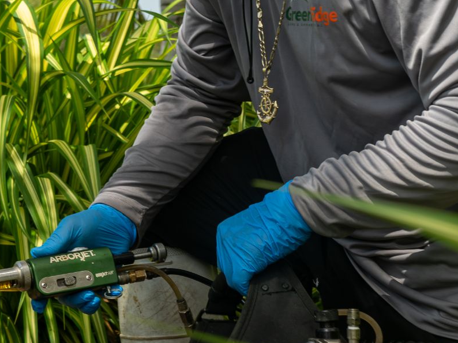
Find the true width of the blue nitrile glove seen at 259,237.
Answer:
Something like 0.08 metres.
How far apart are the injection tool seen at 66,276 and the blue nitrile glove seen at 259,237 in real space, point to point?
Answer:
~0.28 metres
